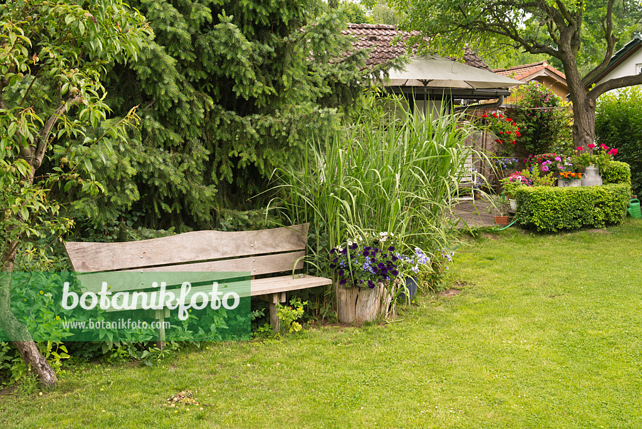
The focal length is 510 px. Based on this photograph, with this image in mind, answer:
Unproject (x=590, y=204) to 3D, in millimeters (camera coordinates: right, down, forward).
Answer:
(4324, -166, 8180)

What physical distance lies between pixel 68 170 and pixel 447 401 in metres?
3.22

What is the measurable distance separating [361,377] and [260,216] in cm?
184

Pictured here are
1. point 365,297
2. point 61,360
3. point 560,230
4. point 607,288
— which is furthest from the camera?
point 560,230

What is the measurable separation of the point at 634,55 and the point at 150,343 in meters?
21.8

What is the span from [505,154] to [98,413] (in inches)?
411

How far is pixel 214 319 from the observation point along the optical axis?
3.86m

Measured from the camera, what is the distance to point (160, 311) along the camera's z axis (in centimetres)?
356

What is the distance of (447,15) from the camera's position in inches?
381

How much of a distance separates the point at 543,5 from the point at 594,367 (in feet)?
26.1

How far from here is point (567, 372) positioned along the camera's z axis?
3.34 meters

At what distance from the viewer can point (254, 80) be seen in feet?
13.9

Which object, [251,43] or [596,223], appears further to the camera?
[596,223]

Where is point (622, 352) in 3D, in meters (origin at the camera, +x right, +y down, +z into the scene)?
(2.16, 0.99, 3.65)

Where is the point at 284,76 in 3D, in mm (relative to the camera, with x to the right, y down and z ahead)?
(-315, -1188, 4379)

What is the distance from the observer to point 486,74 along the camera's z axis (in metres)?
10.1

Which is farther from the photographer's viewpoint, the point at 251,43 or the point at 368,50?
the point at 368,50

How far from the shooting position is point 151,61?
371 cm

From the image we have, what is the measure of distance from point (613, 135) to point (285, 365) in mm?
10521

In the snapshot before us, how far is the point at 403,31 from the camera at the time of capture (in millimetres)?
11156

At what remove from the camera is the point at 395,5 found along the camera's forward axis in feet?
35.7

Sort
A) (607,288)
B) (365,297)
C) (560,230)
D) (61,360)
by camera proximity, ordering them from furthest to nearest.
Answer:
(560,230) → (607,288) → (365,297) → (61,360)
